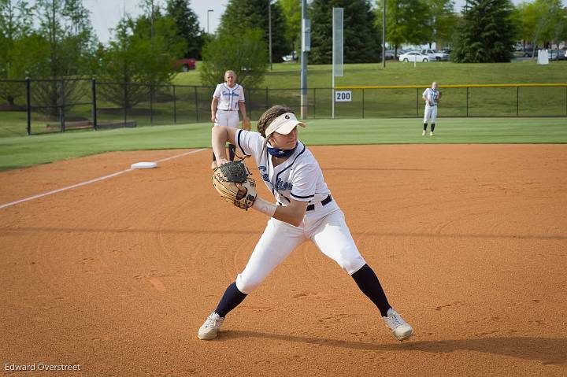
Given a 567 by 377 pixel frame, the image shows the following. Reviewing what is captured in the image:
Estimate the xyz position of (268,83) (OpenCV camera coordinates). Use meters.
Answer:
(-1.52, -10.47, 62.50)

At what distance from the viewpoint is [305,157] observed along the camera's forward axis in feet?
14.9

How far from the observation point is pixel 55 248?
7.67 meters

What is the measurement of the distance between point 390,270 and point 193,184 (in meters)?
6.31

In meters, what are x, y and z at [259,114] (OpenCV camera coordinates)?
(-1.86, -5.73, 48.75)

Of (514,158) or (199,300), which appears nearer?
(199,300)

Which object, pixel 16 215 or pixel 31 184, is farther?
pixel 31 184

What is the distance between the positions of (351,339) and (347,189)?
273 inches

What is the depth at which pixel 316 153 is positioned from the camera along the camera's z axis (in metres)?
18.0

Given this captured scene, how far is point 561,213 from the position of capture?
9.39 m

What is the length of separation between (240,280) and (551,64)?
226 ft

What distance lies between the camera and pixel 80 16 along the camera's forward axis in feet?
136

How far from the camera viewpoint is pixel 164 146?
20.1 m

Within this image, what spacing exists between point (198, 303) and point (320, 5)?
77.0 metres

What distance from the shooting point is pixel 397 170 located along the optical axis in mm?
14086

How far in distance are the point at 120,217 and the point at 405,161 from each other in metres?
8.46

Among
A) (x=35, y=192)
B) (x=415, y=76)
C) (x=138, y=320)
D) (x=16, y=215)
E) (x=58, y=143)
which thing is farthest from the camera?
(x=415, y=76)

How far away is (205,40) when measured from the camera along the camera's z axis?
65375 mm

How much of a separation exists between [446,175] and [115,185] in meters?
6.80

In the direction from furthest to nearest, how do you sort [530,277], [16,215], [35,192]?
[35,192] → [16,215] → [530,277]

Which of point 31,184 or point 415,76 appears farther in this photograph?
point 415,76

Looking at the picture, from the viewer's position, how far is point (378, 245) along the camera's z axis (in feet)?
25.3

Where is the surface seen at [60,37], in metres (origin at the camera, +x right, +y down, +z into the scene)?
(-14.39, -9.75, 40.59)
